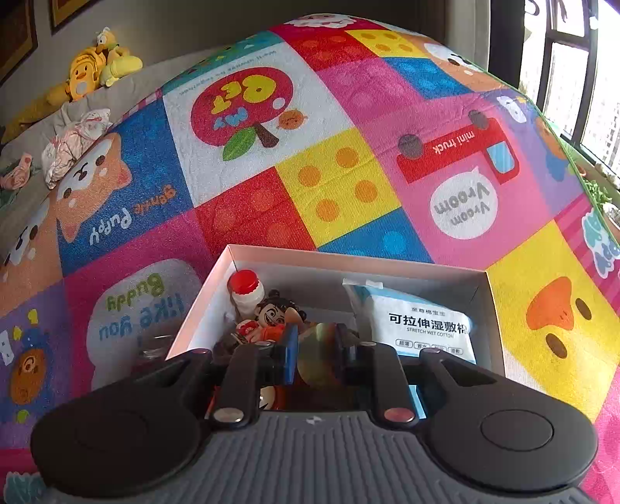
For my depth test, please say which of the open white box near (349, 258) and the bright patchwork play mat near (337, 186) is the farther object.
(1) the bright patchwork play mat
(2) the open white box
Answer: 1
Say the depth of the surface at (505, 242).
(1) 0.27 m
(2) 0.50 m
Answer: 1
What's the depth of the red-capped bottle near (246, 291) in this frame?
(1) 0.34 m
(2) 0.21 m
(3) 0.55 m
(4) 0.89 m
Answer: 2
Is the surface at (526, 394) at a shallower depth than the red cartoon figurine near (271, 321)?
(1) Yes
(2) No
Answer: 1
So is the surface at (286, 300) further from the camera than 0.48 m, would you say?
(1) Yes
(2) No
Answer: 2
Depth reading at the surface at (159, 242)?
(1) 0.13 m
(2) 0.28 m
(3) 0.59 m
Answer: 2
